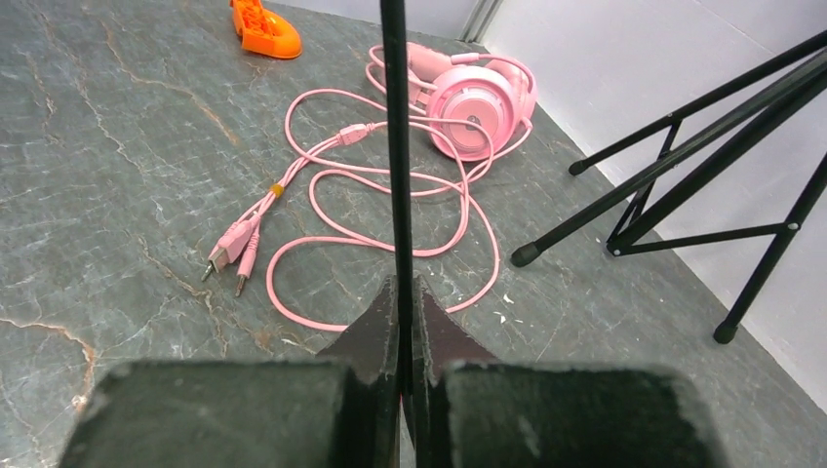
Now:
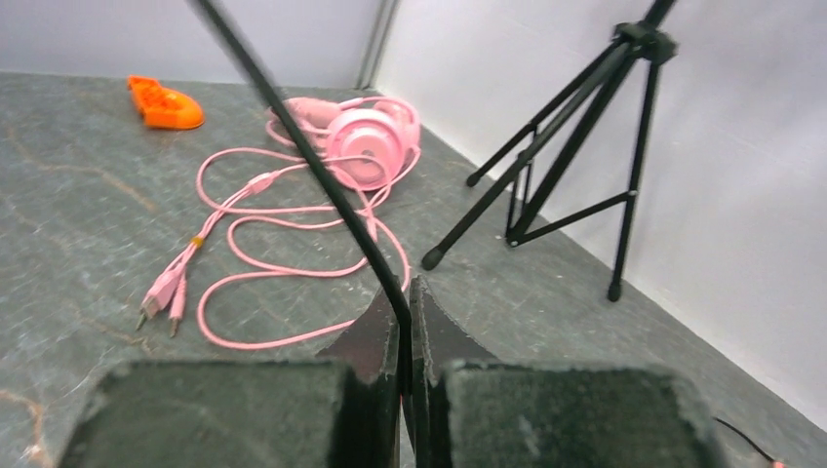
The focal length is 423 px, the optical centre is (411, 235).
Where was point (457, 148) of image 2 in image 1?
[564, 127]
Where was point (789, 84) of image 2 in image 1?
out of view
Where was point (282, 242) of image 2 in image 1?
[365, 205]
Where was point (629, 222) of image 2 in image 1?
[775, 260]
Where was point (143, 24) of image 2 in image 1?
out of view
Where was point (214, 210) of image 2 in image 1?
[298, 155]
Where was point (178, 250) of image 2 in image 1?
[256, 195]
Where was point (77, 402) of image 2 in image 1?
[129, 355]
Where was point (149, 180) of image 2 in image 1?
[237, 111]
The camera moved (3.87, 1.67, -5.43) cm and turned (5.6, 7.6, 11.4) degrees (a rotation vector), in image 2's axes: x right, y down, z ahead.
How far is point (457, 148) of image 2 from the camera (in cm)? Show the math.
In image 1: (564, 127)
Lens distortion: small
Corrected for the turn = (564, 127) rotated by (-5.6, -7.6, -11.4) degrees = (482, 152)
Disparity in x = 482 − 457 = 25 px
Pixels from centre = 482 − 411 = 71 px
Depth = (focal length × move right − pixels from centre × move ahead) ÷ disparity = (423 × 3.87 − 71 × (-5.43)) ÷ 25 = (1637.01 − (-385.53)) ÷ 25 = 2022.54 ÷ 25 = 80.9 cm
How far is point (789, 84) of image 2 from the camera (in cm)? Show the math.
In image 1: out of view, so can't triangulate
Depth ≈ 49.6 cm
